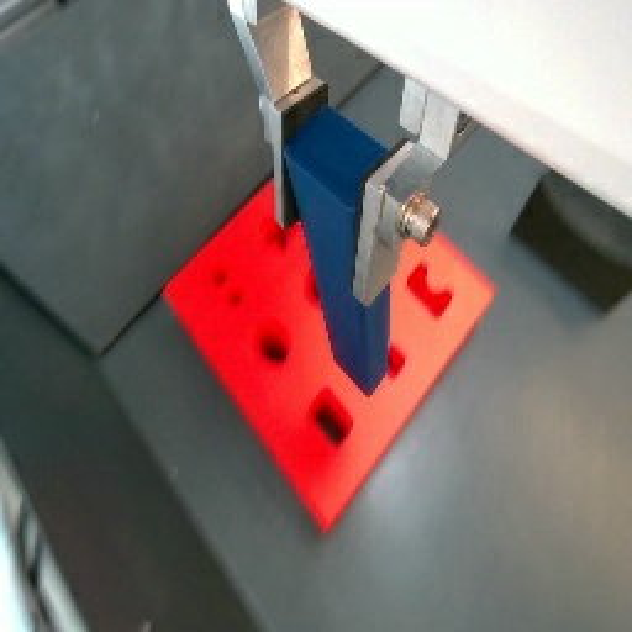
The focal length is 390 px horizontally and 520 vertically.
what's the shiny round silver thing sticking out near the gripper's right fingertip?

a metal bolt

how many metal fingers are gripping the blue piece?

there are two metal fingers gripping it.

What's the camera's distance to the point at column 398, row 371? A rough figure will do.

37 cm

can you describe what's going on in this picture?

a metal gripper is holding a long blue block above a red board with differently shaped holes in it. the board sits on a dark grey surface with a grey wall beside it, and there's a dark block off to the right.

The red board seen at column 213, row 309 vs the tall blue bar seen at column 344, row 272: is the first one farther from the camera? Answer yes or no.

yes

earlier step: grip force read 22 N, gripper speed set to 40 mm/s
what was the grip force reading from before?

the grip force read 22 N.

